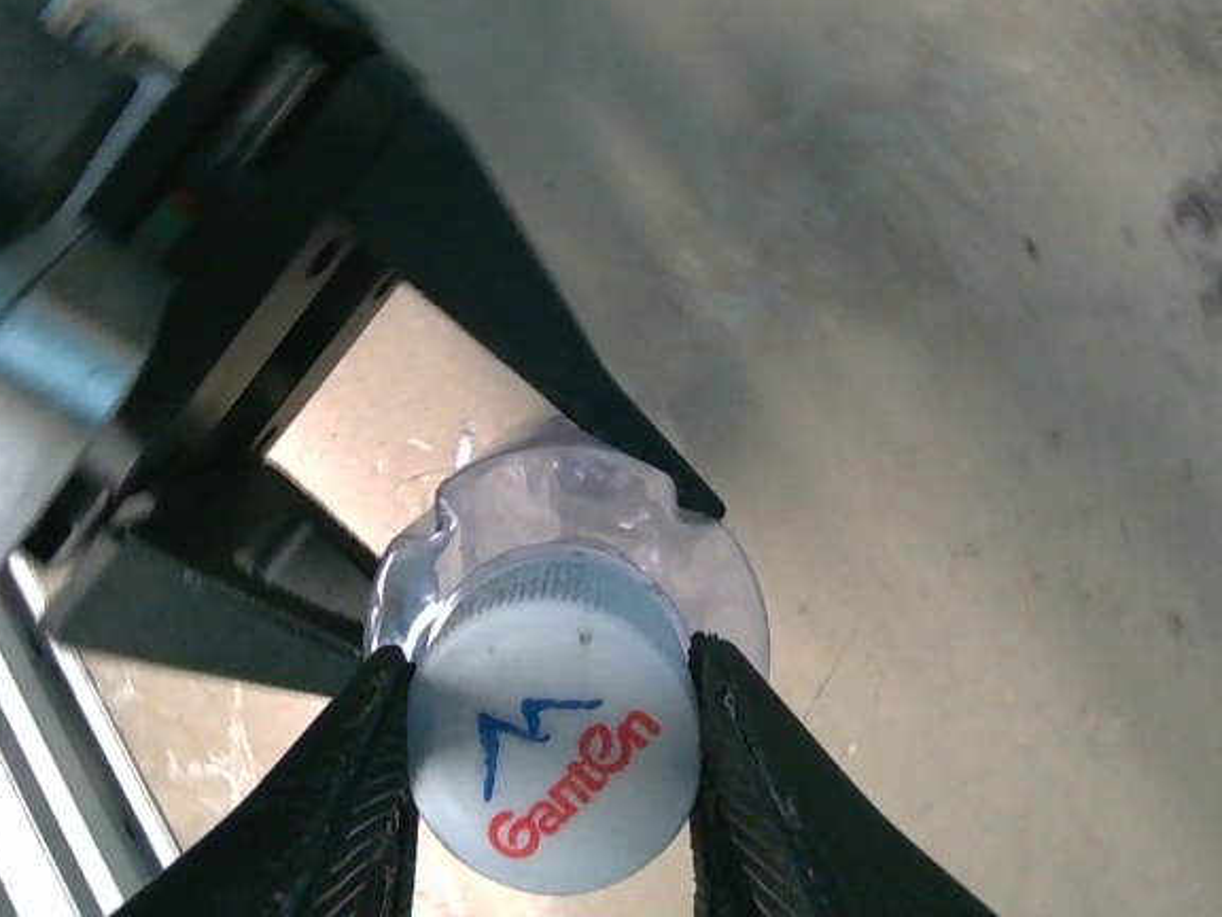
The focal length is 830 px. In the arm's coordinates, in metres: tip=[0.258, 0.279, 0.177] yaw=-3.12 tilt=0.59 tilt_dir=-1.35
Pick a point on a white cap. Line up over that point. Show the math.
White cap: at (554, 714)
Where the gripper would land: (556, 686)
Offset right in the picture ≈ 0.001 m
Offset up in the picture ≈ 0.000 m
Picture right, in the arm's axes = (cos(yaw), sin(yaw)) = (cos(-3.12), sin(-3.12)) = (-1.000, -0.022)
Picture up, in the arm's axes = (-sin(yaw), cos(yaw)) = (0.022, -1.000)
Move = offset right × picture right + offset up × picture up = 0.001 × (-1.000, -0.022) + 0.000 × (0.022, -1.000) = (-0.001, 0.000) m
Goal = tip + move = (0.258, 0.279) + (-0.001, 0.000) = (0.257, 0.279) m
Length of the move = √((-0.001)² + 0.000²) = 0.001 m
Lined up before the move (within 0.02 m)? 0.001 < 0.02, so yes
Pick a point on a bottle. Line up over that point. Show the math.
Bottle: at (546, 597)
Where the gripper would land: (556, 686)
Offset right in the picture ≈ 0.000 m
Offset up in the picture ≈ 0.012 m
Picture right, in the arm's axes = (cos(yaw), sin(yaw)) = (cos(-3.12), sin(-3.12)) = (-1.000, -0.022)
Picture up, in the arm's axes = (-sin(yaw), cos(yaw)) = (0.022, -1.000)
Move = offset right × picture right + offset up × picture up = 0.000 × (-1.000, -0.022) + 0.012 × (0.022, -1.000) = (0.000, -0.012) m
Goal = tip + move = (0.258, 0.279) + (0.000, -0.012) = (0.258, 0.267) m
Length of the move = √(0.000² + (-0.012)²) = 0.012 m
Lined up before the move (within 0.02 m)? 0.012 < 0.02, so yes
